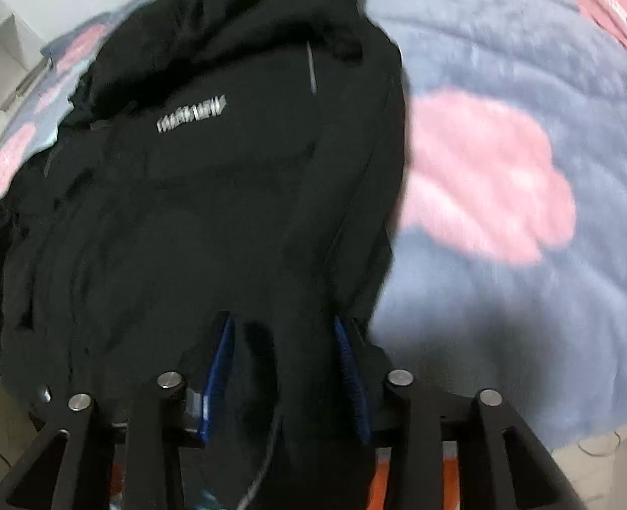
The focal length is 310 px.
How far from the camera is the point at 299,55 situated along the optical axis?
223 millimetres

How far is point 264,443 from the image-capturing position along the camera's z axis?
0.111 meters

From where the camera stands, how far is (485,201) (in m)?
0.143

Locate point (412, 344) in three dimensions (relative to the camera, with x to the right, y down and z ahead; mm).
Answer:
(44, 39, 126)

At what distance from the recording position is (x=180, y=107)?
0.240m

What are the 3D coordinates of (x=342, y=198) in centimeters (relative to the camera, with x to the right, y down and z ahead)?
(1.3, -2.4, 13.3)

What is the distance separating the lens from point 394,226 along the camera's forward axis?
15.0 centimetres

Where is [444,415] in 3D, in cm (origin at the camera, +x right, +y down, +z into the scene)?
(3.5, 4.2, 6.8)

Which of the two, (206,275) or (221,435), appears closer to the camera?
(221,435)

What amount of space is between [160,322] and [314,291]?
9.6cm

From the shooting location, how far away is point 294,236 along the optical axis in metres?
0.130

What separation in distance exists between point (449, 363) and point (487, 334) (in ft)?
0.071

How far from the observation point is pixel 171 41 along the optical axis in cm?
23.0

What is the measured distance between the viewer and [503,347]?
0.114 metres

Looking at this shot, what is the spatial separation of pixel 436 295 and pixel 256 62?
241mm

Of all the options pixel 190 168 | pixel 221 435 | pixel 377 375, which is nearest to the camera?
pixel 377 375

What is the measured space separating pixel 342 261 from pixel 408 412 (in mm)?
76

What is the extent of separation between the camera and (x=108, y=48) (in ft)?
0.762

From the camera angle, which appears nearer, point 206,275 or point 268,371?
point 268,371

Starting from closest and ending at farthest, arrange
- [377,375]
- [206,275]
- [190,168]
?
[377,375] → [206,275] → [190,168]

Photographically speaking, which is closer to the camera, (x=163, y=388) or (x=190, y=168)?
(x=163, y=388)

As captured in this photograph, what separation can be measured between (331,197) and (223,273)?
0.070 meters

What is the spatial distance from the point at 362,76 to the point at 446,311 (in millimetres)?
134
